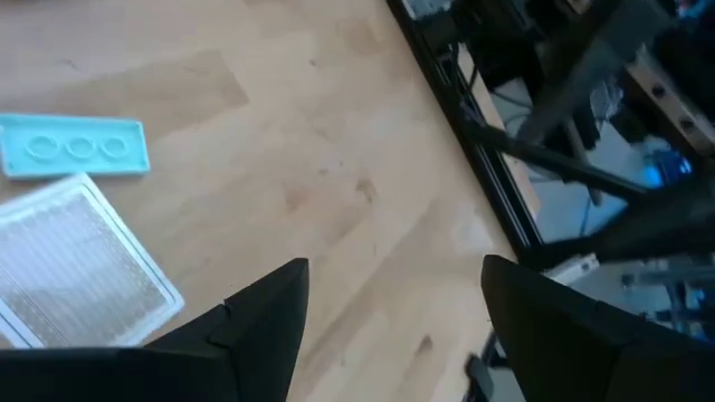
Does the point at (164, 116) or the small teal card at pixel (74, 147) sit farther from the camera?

the point at (164, 116)

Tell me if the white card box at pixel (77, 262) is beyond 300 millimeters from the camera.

no

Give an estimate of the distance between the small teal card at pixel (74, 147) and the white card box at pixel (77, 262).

65 millimeters

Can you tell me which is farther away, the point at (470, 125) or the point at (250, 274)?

the point at (470, 125)

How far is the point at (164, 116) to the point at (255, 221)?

95 millimeters

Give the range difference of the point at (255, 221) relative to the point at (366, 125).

-117 millimeters

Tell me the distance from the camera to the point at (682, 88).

165 millimeters

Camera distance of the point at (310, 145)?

328 millimeters

